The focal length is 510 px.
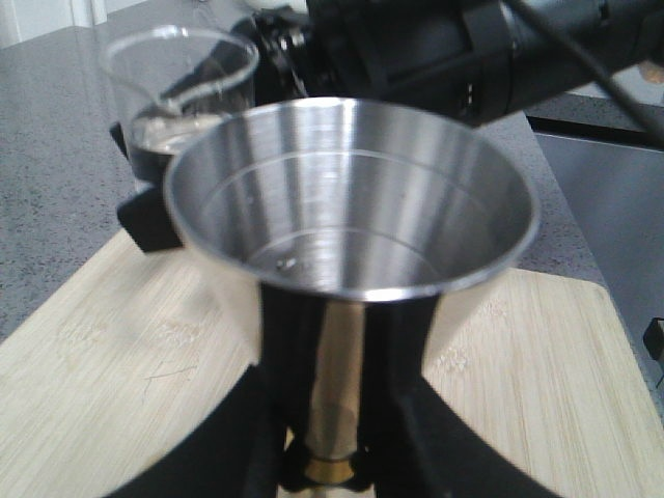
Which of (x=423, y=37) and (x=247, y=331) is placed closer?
(x=247, y=331)

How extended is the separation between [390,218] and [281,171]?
0.069ft

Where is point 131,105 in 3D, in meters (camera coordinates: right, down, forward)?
(-0.062, -0.038, 0.158)

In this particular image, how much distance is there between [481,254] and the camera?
0.263 feet

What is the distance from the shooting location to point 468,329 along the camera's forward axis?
0.251 metres

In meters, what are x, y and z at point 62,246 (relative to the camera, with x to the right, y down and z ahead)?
(-0.161, 0.011, 0.308)

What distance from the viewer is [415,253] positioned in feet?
0.300

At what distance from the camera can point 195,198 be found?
7.2 cm

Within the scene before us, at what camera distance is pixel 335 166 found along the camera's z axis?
88 mm

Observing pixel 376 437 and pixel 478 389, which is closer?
pixel 376 437

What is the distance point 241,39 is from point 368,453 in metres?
0.145

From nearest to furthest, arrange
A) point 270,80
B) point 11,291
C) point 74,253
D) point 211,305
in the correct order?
point 270,80 → point 211,305 → point 11,291 → point 74,253

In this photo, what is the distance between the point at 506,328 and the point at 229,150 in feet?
0.699

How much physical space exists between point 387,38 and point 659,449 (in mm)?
189

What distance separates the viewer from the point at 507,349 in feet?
0.795

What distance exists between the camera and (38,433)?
0.186 metres

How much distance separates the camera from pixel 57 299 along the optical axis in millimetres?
244

